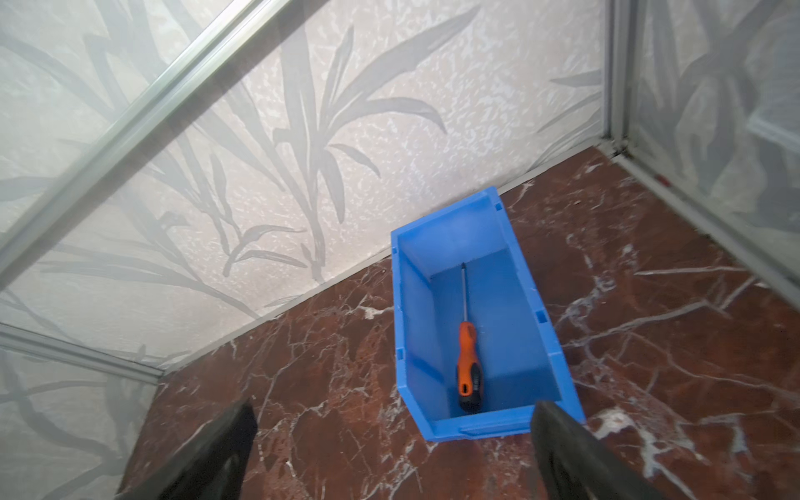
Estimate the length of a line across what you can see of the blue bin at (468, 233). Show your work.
Real size ≈ 15.2 cm
Opposite edges: (396, 360), (542, 303)
Size in pixels = √((542 - 396)² + (360 - 303)²) = 157 px
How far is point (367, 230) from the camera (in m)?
0.56
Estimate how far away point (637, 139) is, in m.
0.44
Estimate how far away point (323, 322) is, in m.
0.55
